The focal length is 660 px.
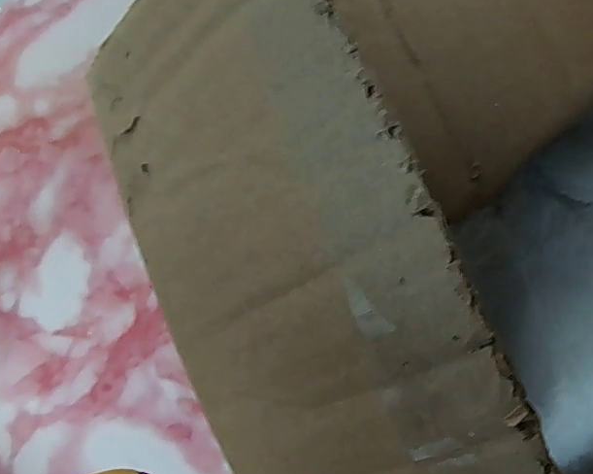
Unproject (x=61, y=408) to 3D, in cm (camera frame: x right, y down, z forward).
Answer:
(-12.3, 8.8, 31.1)

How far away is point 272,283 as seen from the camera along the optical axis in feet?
0.34

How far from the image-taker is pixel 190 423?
29.5cm

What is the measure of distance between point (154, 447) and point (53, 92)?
19.1 centimetres

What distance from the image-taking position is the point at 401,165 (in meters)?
0.09

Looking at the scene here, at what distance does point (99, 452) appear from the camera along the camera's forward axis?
304mm

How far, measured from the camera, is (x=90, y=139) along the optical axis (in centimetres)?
32.5

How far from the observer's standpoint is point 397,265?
8.9 cm

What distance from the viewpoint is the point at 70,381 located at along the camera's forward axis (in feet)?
1.02

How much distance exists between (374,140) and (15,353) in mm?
294

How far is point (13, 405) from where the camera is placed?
1.043 feet

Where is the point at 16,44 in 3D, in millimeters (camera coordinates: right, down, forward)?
(-169, -108, 346)

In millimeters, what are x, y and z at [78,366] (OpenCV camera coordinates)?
(-111, 66, 311)

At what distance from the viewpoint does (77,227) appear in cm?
32.0
